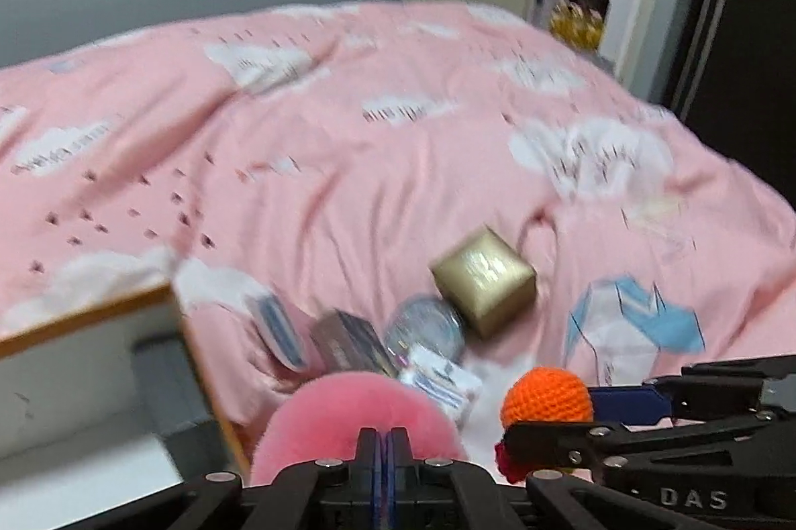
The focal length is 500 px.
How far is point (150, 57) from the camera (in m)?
0.672
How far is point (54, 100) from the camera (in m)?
0.595
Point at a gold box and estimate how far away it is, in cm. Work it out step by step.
Location: (490, 283)
Opposite edges: (460, 246), (515, 317)
Span in the image = √((515 − 460)² + (317 − 246)²) = 90 px
Actual span ≈ 7.0 cm
Distance from the camera = focal length × actual span / span in the image = 500 × 7.0 / 90 = 38.9 cm
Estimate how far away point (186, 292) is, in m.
0.419
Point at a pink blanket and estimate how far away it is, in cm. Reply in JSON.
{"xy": [311, 153], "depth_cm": 59.6}
